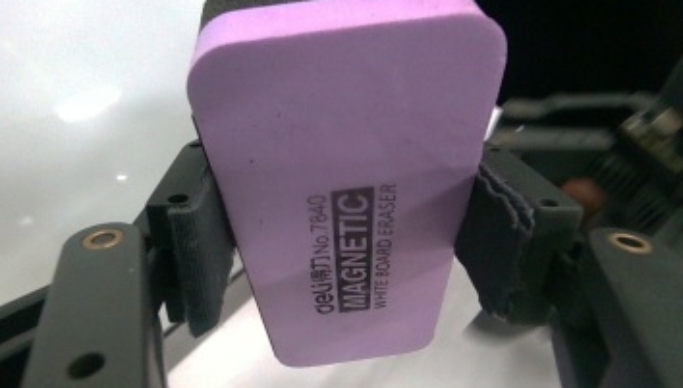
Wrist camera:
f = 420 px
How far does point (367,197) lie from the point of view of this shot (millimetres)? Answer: 95 millimetres
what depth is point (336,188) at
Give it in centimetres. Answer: 9.2 centimetres
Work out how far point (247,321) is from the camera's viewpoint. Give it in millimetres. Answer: 206 millimetres
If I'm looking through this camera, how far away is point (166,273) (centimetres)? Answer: 7.8 centimetres
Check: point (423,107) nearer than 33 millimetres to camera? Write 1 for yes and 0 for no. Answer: 0
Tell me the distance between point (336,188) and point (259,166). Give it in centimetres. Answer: 1.7 centimetres
